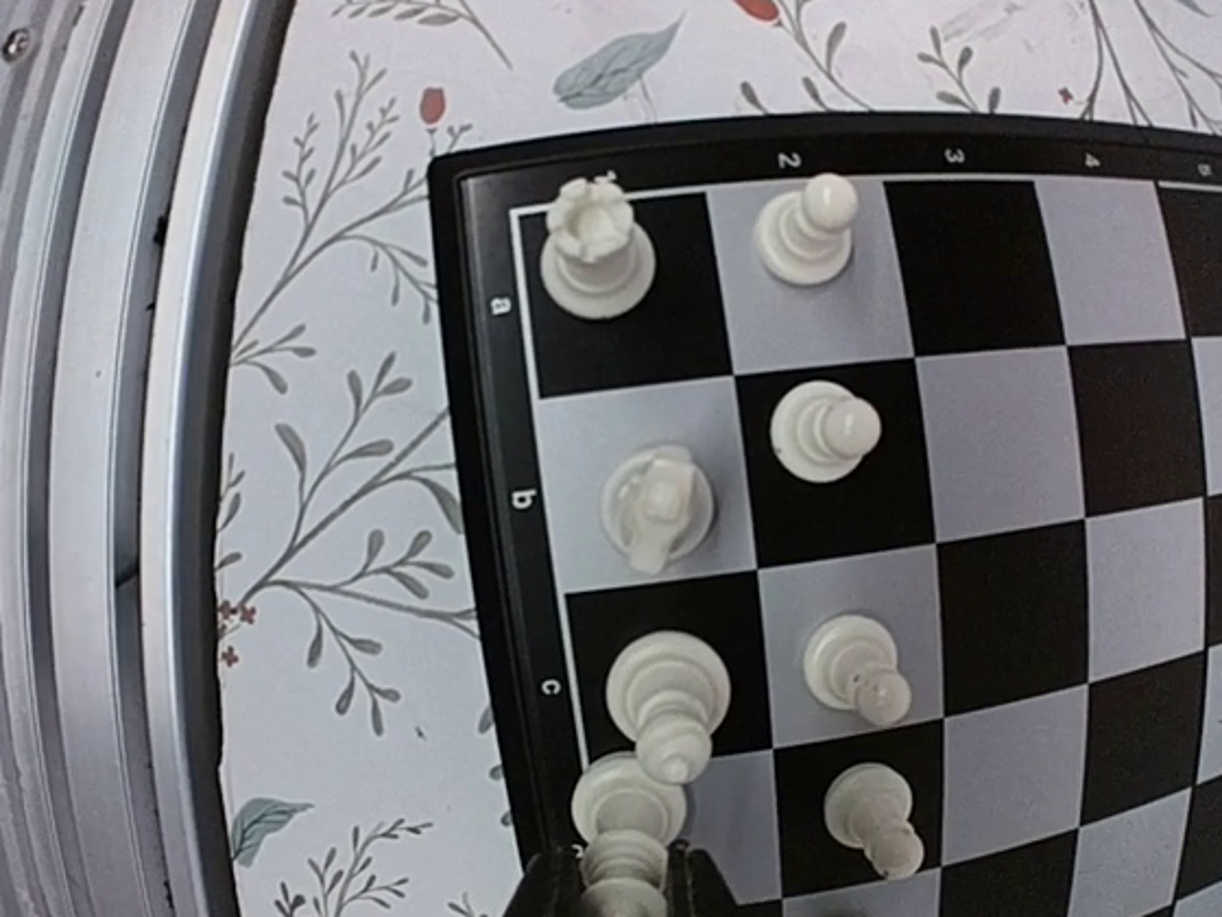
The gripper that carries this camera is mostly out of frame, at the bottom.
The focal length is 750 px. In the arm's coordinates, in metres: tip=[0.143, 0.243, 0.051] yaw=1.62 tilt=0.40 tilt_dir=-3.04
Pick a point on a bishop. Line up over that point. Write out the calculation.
Bishop: at (668, 691)
Spot straight below the gripper: (621, 816)
Offset right in the picture ≈ 0.007 m
Offset up in the picture ≈ 0.023 m
Picture right, in the arm's axes = (cos(yaw), sin(yaw)) = (cos(1.62), sin(1.62)) = (-0.049, 0.999)
Picture up, in the arm's axes = (-sin(yaw), cos(yaw)) = (-0.999, -0.049)
Move = offset right × picture right + offset up × picture up = 0.007 × (-0.049, 0.999) + 0.023 × (-0.999, -0.049) = (-0.023, 0.006) m
Goal = tip + move = (0.143, 0.243) + (-0.023, 0.006) = (0.120, 0.249) m
Length of the move = √((-0.023)² + 0.006²) = 0.024 m
Already lined up (within 0.02 m)? 0.024 ≥ 0.02, so no
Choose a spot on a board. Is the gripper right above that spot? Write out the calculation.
Board: at (1041, 527)
Spot straight below the gripper: (621, 816)
Offset right in the picture ≈ 0.075 m
Offset up in the picture ≈ 0.044 m
Picture right, in the arm's axes = (cos(yaw), sin(yaw)) = (cos(1.62), sin(1.62)) = (-0.049, 0.999)
Picture up, in the arm's axes = (-sin(yaw), cos(yaw)) = (-0.999, -0.049)
Move = offset right × picture right + offset up × picture up = 0.075 × (-0.049, 0.999) + 0.044 × (-0.999, -0.049) = (-0.048, 0.073) m
Goal = tip + move = (0.143, 0.243) + (-0.048, 0.073) = (0.095, 0.316) m
Length of the move = √((-0.048)² + 0.073²) = 0.087 m
Lined up (within 0.02 m)? 0.087 ≥ 0.02, so no
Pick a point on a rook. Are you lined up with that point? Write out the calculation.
Rook: at (598, 245)
Spot straight below the gripper: (621, 816)
Offset right in the picture ≈ -0.001 m
Offset up in the picture ≈ 0.084 m
Picture right, in the arm's axes = (cos(yaw), sin(yaw)) = (cos(1.62), sin(1.62)) = (-0.049, 0.999)
Picture up, in the arm's axes = (-sin(yaw), cos(yaw)) = (-0.999, -0.049)
Move = offset right × picture right + offset up × picture up = -0.001 × (-0.049, 0.999) + 0.084 × (-0.999, -0.049) = (-0.084, -0.005) m
Goal = tip + move = (0.143, 0.243) + (-0.084, -0.005) = (0.059, 0.238) m
Length of the move = √((-0.084)² + (-0.005)²) = 0.084 m
Lined up (within 0.02 m)? 0.084 ≥ 0.02, so no
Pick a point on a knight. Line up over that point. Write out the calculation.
Knight: at (660, 505)
Spot straight below the gripper: (621, 816)
Offset right in the picture ≈ 0.007 m
Offset up in the picture ≈ 0.051 m
Picture right, in the arm's axes = (cos(yaw), sin(yaw)) = (cos(1.62), sin(1.62)) = (-0.049, 0.999)
Picture up, in the arm's axes = (-sin(yaw), cos(yaw)) = (-0.999, -0.049)
Move = offset right × picture right + offset up × picture up = 0.007 × (-0.049, 0.999) + 0.051 × (-0.999, -0.049) = (-0.051, 0.004) m
Goal = tip + move = (0.143, 0.243) + (-0.051, 0.004) = (0.092, 0.247) m
Length of the move = √((-0.051)² + 0.004²) = 0.051 m
Already lined up (within 0.02 m)? 0.051 ≥ 0.02, so no
